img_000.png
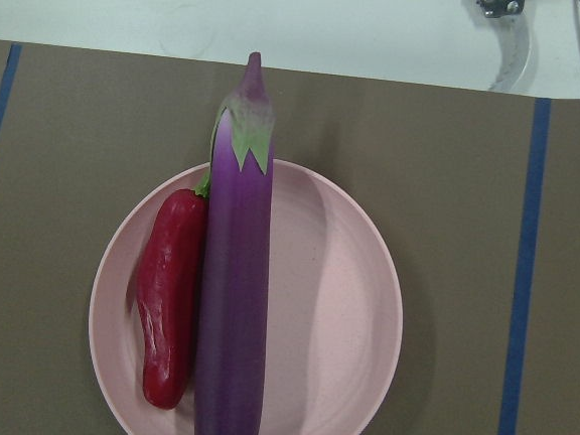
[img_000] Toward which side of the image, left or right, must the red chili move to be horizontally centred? Right.
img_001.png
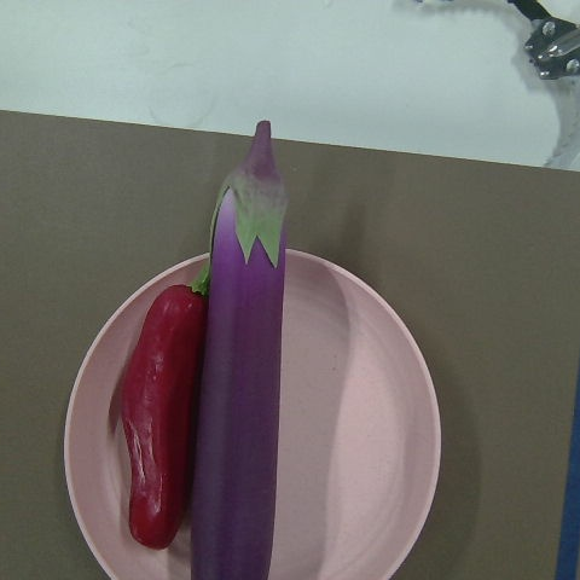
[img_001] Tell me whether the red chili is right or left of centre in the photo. Left.
